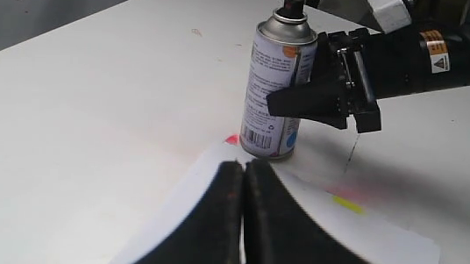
**Question:** Tell me how far the end effector's fingertips are from the can at x=265, y=73. Report lengths in inches. A rough figure will do. Return JSON.
**Answer:** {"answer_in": 11}

